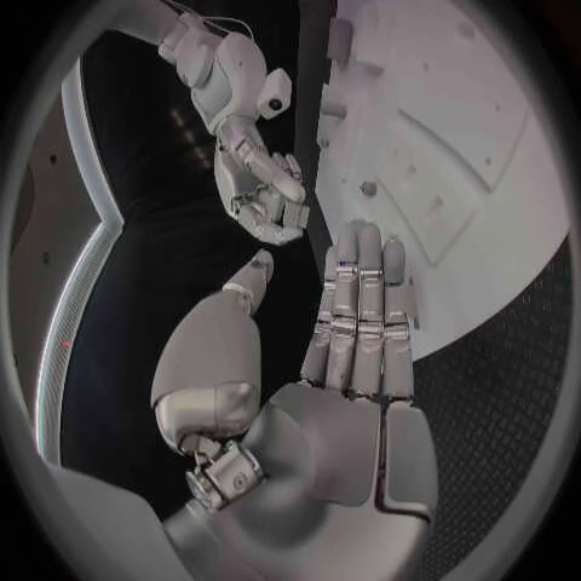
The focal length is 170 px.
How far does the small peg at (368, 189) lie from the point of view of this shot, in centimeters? 17.6 centimeters
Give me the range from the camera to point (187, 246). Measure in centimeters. 100.7 centimeters
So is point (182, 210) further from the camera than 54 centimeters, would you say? Yep
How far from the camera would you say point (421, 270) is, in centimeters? 12.8 centimeters
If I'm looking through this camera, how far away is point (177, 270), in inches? 35.8 inches
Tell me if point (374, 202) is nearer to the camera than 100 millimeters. Nope
